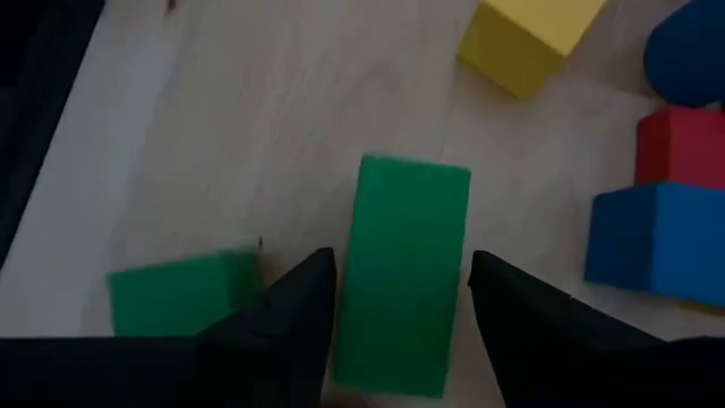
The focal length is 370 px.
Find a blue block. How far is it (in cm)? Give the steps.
Position in the image: (655, 253)
Endpoints: (652, 292), (671, 182)
Apparent size = √((671 - 652)² + (292 - 182)²) = 112 px
Real size ≈ 3.0 cm
Depth = focal length · real size / apparent size = 370 · 3.0 / 112 = 9.9 cm
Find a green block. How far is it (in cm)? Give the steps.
Position in the image: (411, 198)
Endpoints: (347, 269), (458, 284)
Apparent size = √((458 - 347)² + (284 - 269)²) = 112 px
Real size ≈ 2.8 cm
Depth = focal length · real size / apparent size = 370 · 2.8 / 112 = 9.2 cm
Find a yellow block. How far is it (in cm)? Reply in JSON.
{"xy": [525, 33], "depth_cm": 10.2}
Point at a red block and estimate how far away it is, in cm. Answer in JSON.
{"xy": [681, 132], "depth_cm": 11.2}
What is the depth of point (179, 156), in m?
0.126
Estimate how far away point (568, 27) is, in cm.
10.1
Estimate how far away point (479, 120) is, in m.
0.129
